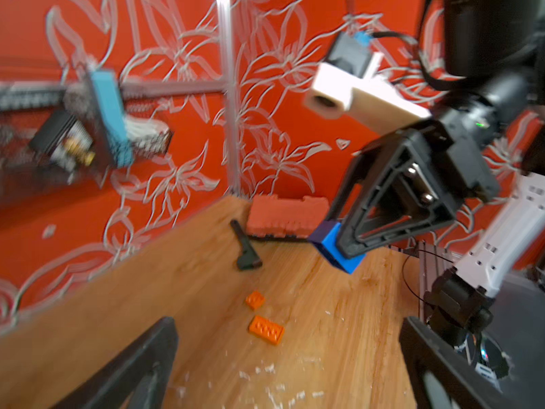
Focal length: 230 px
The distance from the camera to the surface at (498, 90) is 16.6 cm.
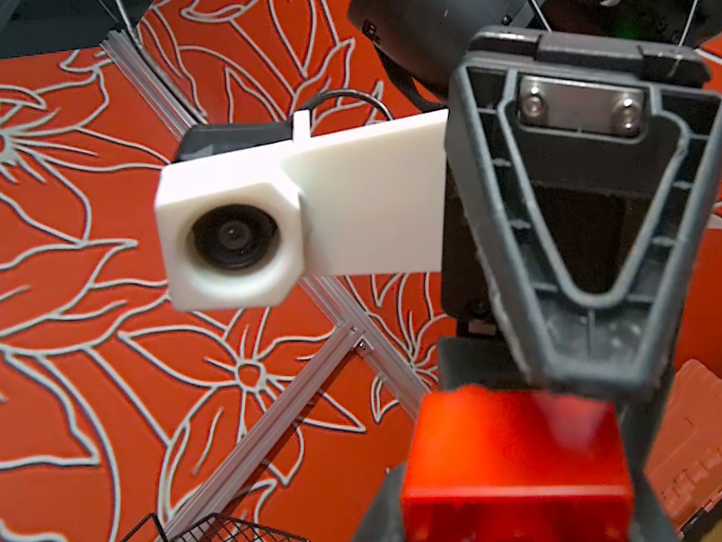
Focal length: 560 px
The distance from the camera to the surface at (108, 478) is 68.9 cm.
